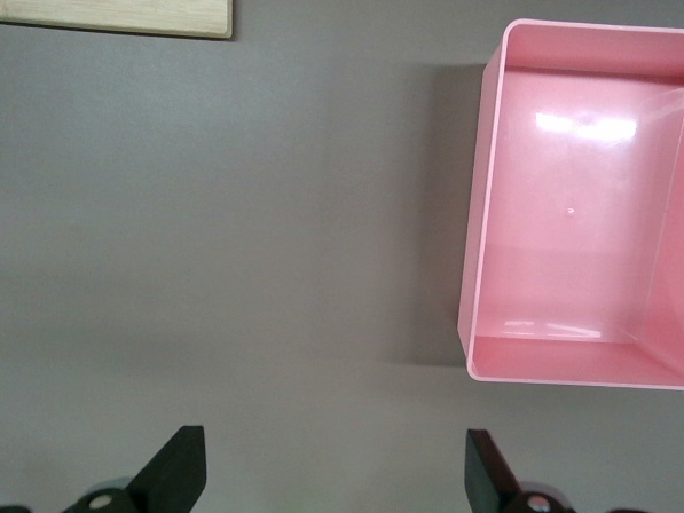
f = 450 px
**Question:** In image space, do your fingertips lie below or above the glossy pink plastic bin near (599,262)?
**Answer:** below

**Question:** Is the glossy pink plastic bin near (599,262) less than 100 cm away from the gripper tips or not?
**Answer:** yes

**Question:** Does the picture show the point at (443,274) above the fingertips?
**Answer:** yes

